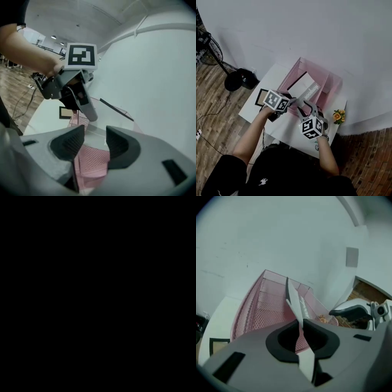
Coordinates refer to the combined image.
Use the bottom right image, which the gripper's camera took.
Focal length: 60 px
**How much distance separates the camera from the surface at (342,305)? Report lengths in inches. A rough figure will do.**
4

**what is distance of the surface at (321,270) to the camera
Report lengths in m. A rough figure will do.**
0.44

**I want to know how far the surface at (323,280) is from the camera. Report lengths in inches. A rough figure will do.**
20

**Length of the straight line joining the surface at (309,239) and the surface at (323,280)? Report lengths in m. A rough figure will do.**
0.37

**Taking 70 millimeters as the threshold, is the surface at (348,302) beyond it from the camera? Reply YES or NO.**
YES

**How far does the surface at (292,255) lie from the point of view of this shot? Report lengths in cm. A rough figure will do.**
32

